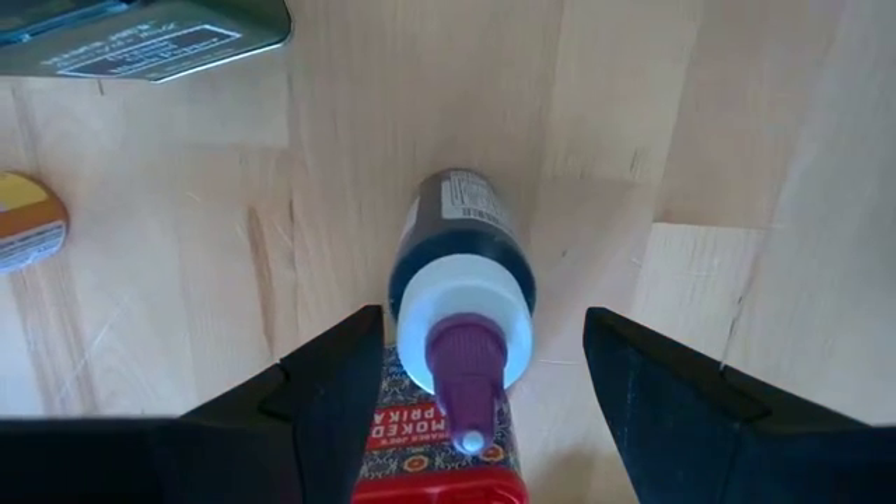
> Looking at the wrist feed, should the fingers be moved up or down to point at the upright purple-tipped dropper bottle at (459,286)? Use a full sentence.
In the camera picture, the jaws need to travel toward the upright purple-tipped dropper bottle at (459,286) by going up.
> distance left right from fingers to the upright purple-tipped dropper bottle at (459,286)? Use a full sentence.
Measured left/right from the fingertips, the upright purple-tipped dropper bottle at (459,286) sits 0.008 m left.
